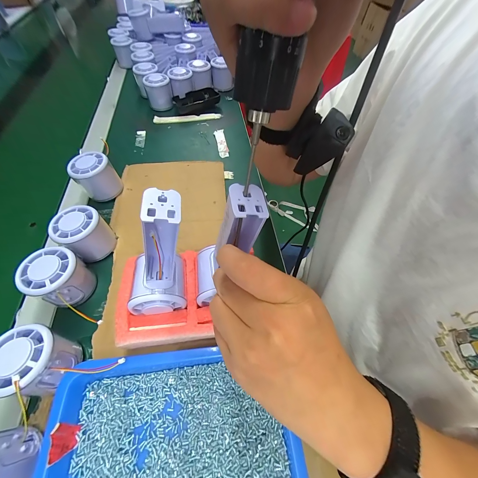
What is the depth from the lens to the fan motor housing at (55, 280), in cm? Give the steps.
Edges: (14, 277), (96, 277)
Physical span across the line of sight ≈ 9.5 cm
Span in pixels = 96 - 14 = 82 px
Focal length ≈ 230 px
Depth = focal length × physical span / span in pixels = 230 × 9.5 / 82 = 26.6 cm
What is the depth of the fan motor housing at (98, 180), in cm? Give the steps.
Edges: (75, 156), (116, 197)
Physical span across the line of sight ≈ 9.2 cm
Span in pixels = √((116 - 75)² + (197 - 156)²) = 58 px
Depth = focal length × physical span / span in pixels = 230 × 9.2 / 58 = 36.5 cm
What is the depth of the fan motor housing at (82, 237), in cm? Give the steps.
Edges: (57, 214), (113, 251)
Physical span across the line of sight ≈ 8.9 cm
Span in pixels = √((113 - 57)² + (251 - 214)²) = 67 px
Depth = focal length × physical span / span in pixels = 230 × 8.9 / 67 = 30.6 cm
